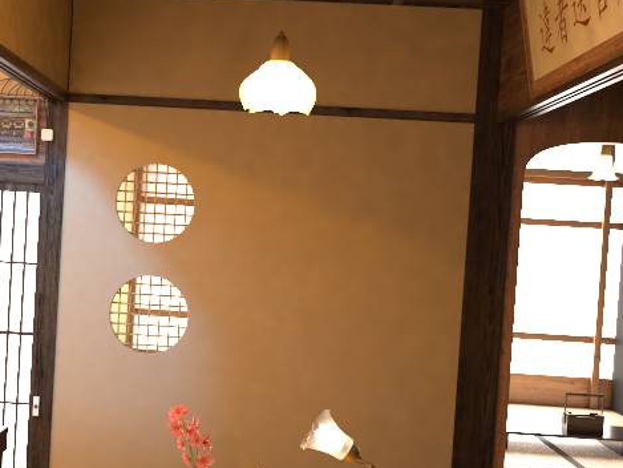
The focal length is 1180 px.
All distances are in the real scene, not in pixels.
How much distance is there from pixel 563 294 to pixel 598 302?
4342mm

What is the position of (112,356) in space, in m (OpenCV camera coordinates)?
(-1.07, 0.66, 6.22)

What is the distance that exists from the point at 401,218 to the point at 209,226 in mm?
1015

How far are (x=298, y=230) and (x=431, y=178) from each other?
74cm

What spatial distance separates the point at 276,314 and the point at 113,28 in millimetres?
1746

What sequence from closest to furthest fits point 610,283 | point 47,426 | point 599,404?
point 47,426 < point 599,404 < point 610,283

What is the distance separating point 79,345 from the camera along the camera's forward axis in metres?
6.21

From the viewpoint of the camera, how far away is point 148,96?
623cm

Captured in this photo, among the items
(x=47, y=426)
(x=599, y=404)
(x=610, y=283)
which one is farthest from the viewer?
(x=610, y=283)

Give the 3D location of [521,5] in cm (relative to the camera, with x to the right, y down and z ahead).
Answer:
(92, -101, 540)

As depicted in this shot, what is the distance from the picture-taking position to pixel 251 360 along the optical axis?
6249 mm

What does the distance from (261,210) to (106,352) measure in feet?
3.68

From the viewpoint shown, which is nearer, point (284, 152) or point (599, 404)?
point (284, 152)

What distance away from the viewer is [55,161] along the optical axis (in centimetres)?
620

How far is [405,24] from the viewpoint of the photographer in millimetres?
6283

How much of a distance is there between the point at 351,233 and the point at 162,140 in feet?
3.65

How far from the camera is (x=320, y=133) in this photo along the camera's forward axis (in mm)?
6263

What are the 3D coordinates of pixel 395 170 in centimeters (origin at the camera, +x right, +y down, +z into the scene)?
(43, -33, 628)

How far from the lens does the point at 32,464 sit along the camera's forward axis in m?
6.19

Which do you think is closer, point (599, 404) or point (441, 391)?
point (441, 391)

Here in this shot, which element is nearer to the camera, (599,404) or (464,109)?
(464,109)

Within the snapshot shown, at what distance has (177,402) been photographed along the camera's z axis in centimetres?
623

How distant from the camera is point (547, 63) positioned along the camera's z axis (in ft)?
16.6
